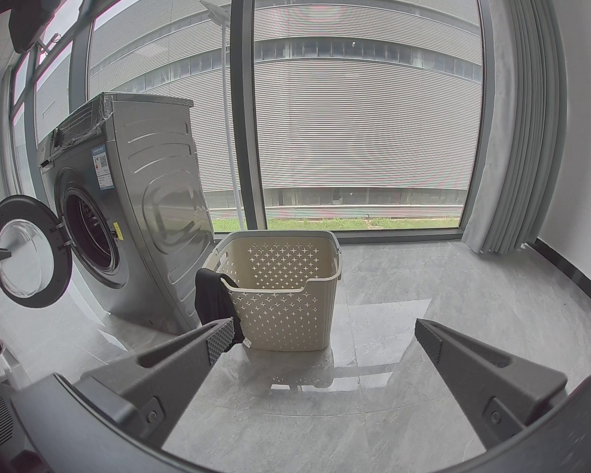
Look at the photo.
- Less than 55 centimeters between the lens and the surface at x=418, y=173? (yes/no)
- no
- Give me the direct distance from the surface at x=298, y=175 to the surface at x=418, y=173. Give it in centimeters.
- 75.9 centimeters
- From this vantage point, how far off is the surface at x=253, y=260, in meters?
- 0.748 meters
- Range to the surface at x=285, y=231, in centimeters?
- 68.2 centimeters
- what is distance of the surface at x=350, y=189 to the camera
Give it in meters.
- 1.150 meters
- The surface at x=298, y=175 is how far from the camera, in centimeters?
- 114.2 centimeters
